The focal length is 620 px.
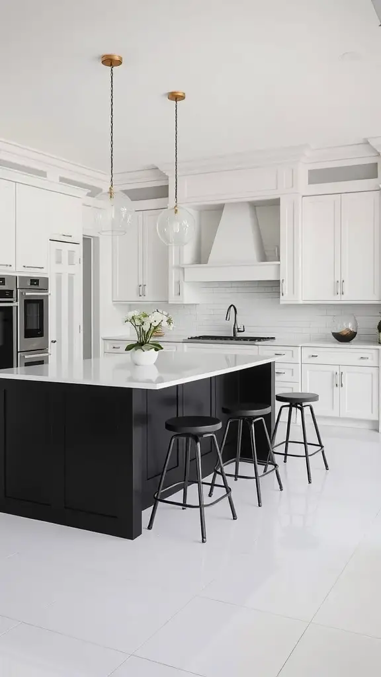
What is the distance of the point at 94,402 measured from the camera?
136 inches

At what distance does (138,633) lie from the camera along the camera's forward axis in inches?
92.9

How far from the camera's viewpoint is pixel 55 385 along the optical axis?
11.8 ft

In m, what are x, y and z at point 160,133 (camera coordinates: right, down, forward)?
(-0.28, -1.93, 5.79)

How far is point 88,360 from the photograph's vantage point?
14.2 ft

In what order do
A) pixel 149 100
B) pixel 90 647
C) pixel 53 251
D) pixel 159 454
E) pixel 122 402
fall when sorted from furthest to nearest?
pixel 53 251
pixel 149 100
pixel 159 454
pixel 122 402
pixel 90 647

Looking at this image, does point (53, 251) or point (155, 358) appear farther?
point (53, 251)

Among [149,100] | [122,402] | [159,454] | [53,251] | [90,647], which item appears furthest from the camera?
[53,251]

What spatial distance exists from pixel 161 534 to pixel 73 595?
2.72 ft

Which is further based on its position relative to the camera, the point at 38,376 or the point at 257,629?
the point at 38,376

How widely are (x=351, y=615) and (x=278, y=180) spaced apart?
4.97m

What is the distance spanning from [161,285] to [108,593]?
5141 millimetres

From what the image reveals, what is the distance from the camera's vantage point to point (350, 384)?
6.24 meters

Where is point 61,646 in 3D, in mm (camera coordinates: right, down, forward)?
(-473, 1135, 2268)

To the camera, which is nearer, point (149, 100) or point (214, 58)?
point (214, 58)

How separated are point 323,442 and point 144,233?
3.42 meters

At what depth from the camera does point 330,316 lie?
698cm

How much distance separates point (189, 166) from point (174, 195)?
0.40 metres

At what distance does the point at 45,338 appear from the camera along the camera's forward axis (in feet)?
20.8

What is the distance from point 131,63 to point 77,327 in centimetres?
352

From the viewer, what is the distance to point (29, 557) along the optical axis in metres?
3.10

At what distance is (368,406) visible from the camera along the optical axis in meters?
6.17

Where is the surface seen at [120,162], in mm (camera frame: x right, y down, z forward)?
(-796, -1986, 6969)
